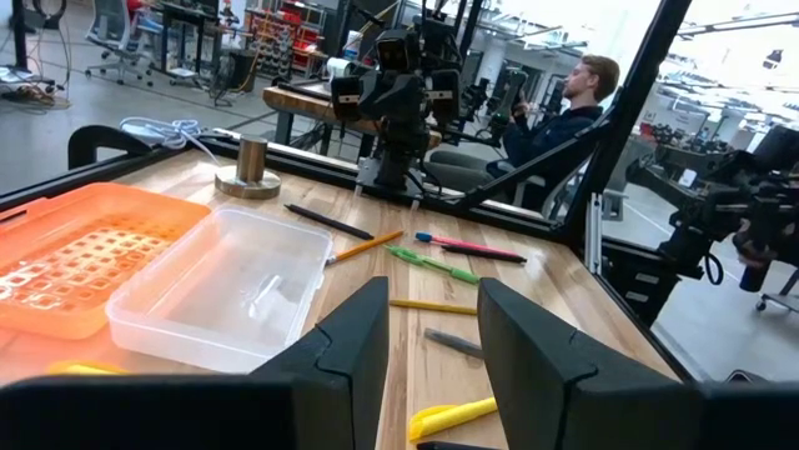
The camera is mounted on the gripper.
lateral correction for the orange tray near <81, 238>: left
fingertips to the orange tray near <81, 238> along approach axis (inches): 10.7
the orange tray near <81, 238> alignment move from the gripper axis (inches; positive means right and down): -13.0, 3.5
